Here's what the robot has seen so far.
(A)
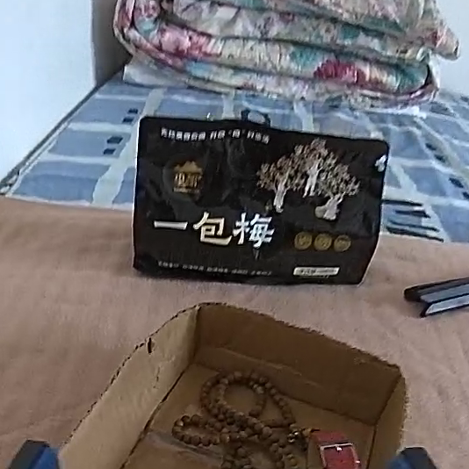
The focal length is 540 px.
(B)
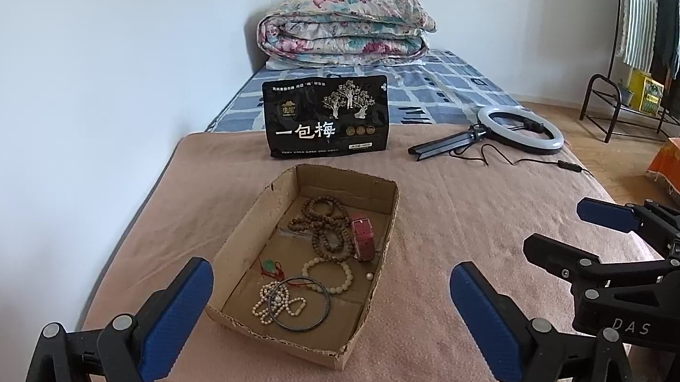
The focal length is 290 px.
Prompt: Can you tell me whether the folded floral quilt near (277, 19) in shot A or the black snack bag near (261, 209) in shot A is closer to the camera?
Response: The black snack bag

